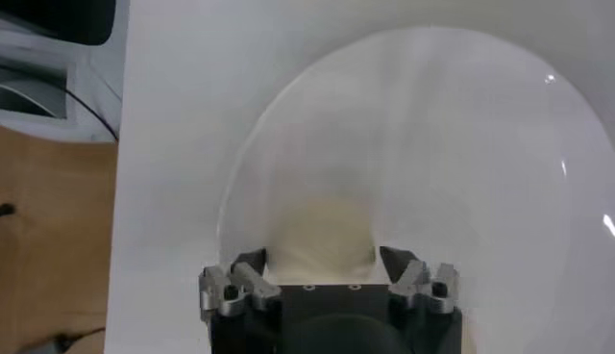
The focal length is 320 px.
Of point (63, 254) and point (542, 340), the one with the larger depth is point (63, 254).
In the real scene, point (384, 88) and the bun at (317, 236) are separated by 4.6 inches, point to point.
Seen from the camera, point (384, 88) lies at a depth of 8.9 inches.
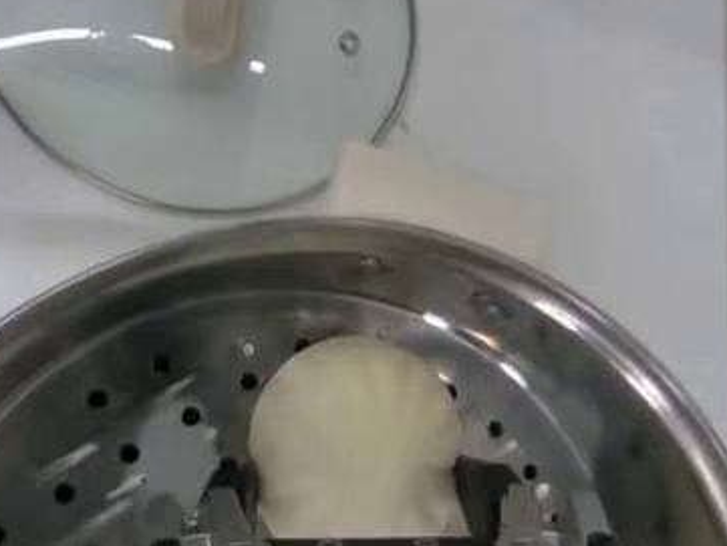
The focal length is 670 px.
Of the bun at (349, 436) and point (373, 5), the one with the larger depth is point (373, 5).
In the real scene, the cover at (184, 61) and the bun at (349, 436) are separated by 11.7 inches, point to point.
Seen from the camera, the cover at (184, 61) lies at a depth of 16.6 inches.
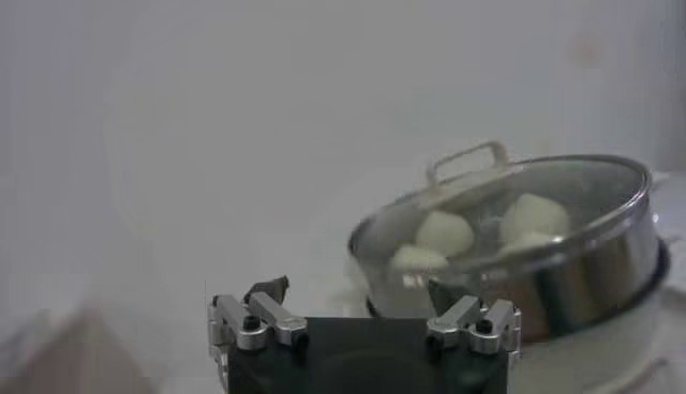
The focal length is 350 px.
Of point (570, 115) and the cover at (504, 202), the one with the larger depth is point (570, 115).
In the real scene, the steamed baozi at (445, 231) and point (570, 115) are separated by 20.0 inches, point to point.
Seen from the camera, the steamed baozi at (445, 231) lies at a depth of 17.9 inches.
